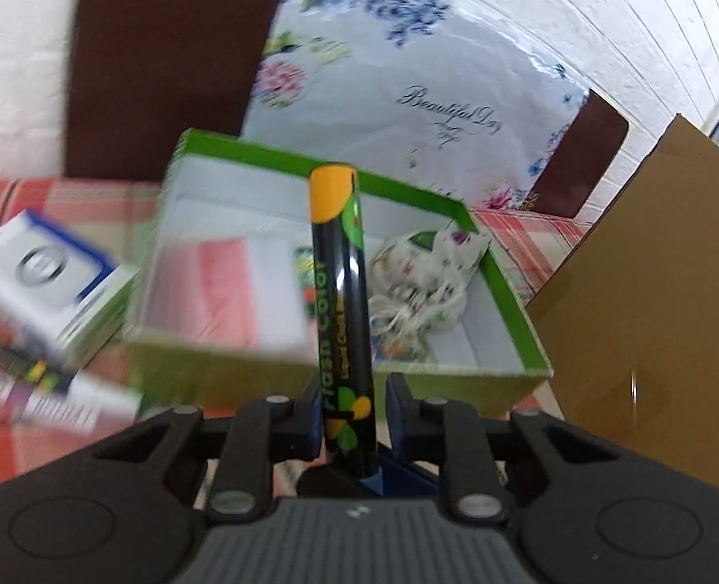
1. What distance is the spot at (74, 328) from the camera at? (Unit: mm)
Roughly 188mm
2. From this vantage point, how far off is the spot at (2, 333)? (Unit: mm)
Roughly 180mm
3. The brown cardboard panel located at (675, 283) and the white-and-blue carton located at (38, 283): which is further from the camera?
The brown cardboard panel
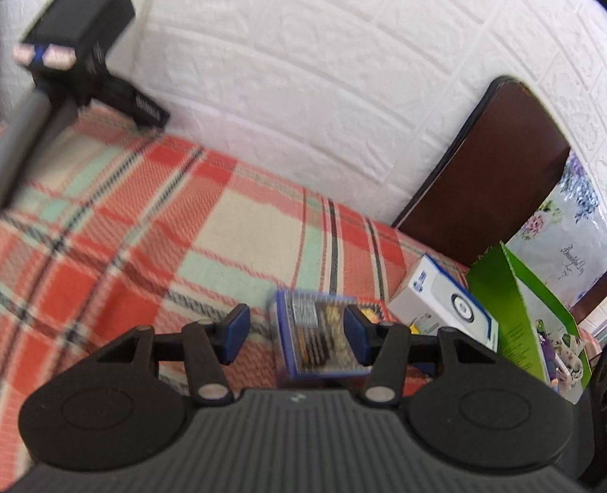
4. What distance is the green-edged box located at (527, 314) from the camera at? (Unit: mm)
Roughly 194mm
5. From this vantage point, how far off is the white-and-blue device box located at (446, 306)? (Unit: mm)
Roughly 206mm
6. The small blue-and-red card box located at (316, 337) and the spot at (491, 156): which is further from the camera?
The spot at (491, 156)
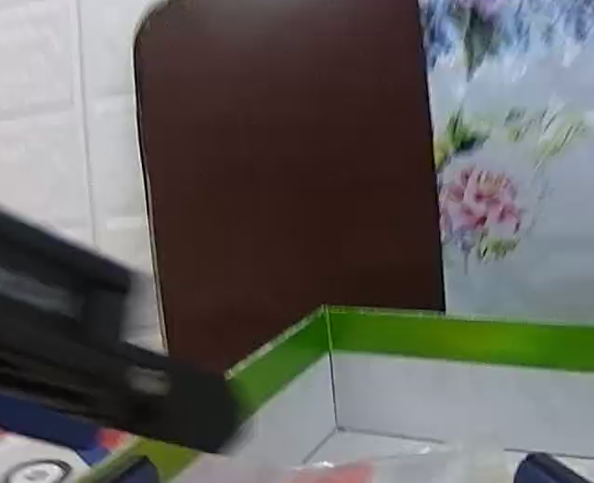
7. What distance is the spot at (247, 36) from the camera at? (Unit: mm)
Roughly 368mm
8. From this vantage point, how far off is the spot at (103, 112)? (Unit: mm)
Roughly 413mm
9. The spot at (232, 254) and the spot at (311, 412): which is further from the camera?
The spot at (232, 254)
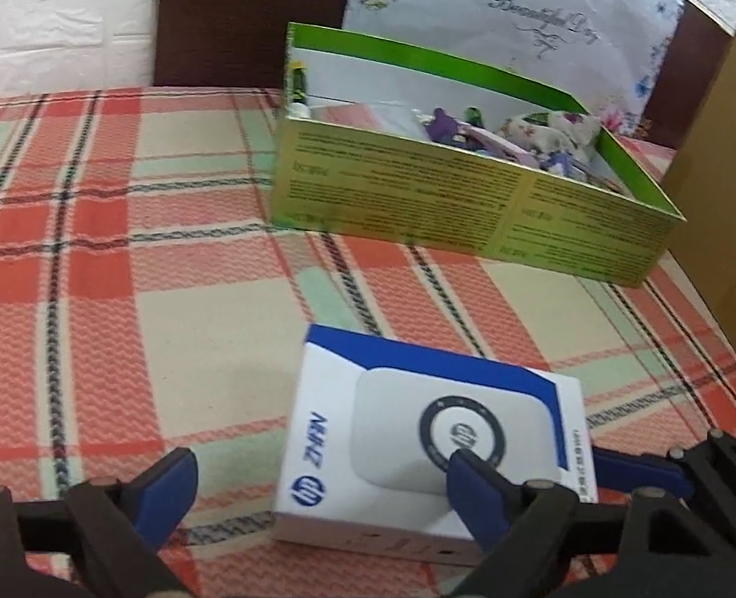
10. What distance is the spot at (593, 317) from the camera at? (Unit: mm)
Roughly 303mm
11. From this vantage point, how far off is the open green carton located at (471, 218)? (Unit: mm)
Roughly 291mm
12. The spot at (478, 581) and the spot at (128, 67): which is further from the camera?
The spot at (128, 67)
